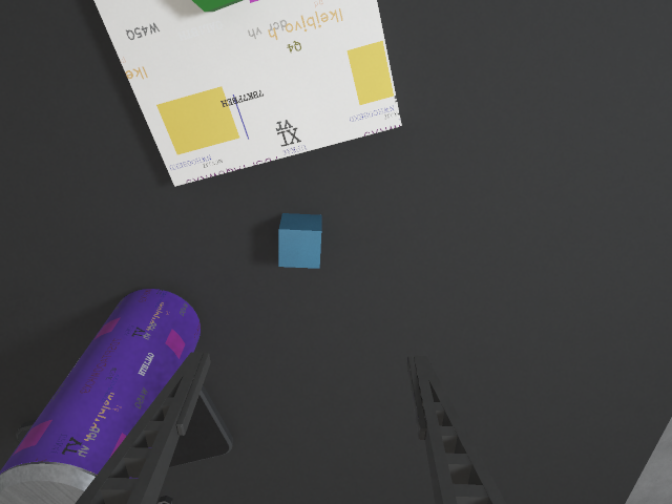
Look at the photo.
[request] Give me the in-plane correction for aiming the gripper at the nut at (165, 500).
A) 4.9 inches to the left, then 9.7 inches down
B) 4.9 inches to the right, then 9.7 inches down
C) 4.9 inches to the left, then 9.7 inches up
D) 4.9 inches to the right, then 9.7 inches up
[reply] A)
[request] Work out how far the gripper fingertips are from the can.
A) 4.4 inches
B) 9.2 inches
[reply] A)
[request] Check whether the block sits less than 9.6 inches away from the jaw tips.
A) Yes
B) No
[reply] A)
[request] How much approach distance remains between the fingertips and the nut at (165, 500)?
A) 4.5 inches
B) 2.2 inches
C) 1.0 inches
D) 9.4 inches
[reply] A)
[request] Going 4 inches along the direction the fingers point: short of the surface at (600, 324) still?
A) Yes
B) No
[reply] A)
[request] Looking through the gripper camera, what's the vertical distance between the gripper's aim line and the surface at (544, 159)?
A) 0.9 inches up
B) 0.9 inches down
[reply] A)
